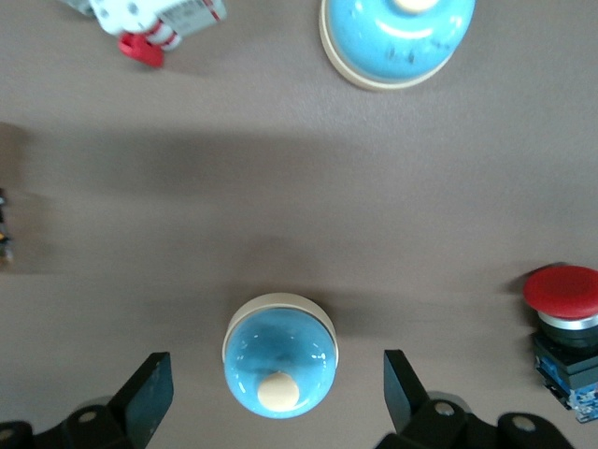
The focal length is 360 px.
What depth does the camera see the spot at 298,306 at (centimeters)?
=> 19.2 cm
camera to the spot at 112,318 distance pls
I need it in centimeters.
=> 20.2 cm
Find the depth of the spot at 348,316. I need it in centimeters.
=> 20.4 cm
If I'm looking through this camera, how far away is the spot at 511,378 (centimeters)?
=> 21.5 cm
Guess how far the spot at 148,137 is from the lens. I need it in centimeters.
=> 17.7 cm
